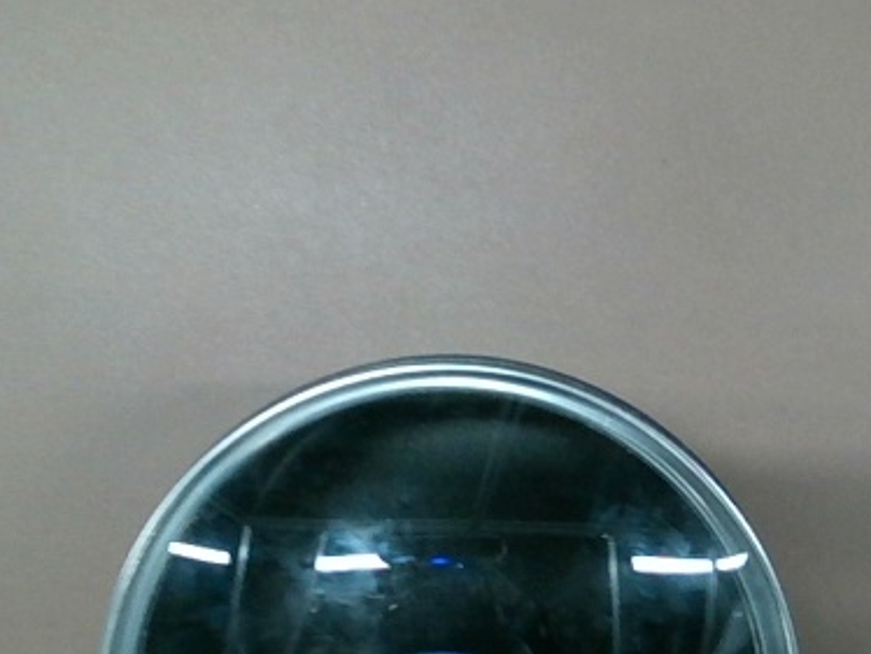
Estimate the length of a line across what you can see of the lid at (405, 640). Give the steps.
Actual size ~ 16.9 cm
Endpoints: (103, 643), (792, 637)
Apparent size = sqrt((792 - 103)**2 + (643 - 637)**2) = 689 px
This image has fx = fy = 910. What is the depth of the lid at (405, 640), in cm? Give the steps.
Depth = focal length * actual size / apparent size = 910 * 16.9 / 689 = 22.3 cm
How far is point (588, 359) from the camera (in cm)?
30.1
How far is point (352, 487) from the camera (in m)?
0.222
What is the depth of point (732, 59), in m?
0.298
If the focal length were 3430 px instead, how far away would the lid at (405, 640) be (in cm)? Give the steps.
Depth = focal length * actual size / apparent size = 3430 * 16.9 / 689 = 84.1 cm
